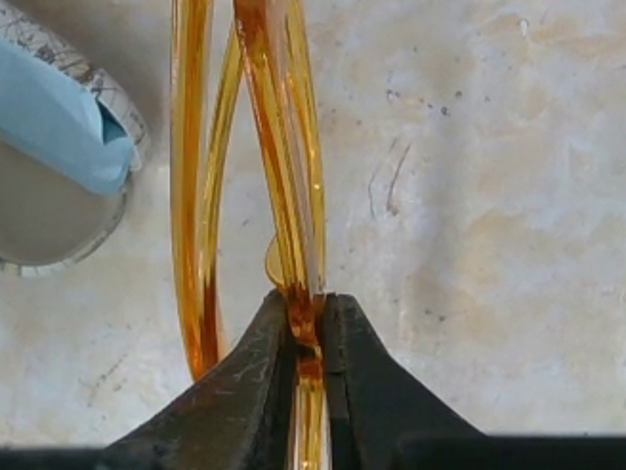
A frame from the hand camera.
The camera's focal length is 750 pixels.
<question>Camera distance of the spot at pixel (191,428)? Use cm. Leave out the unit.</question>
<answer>8.3</answer>
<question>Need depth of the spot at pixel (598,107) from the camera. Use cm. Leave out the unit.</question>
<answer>25.0</answer>
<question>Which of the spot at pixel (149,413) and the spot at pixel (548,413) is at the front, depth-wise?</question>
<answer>spot at pixel (548,413)</answer>
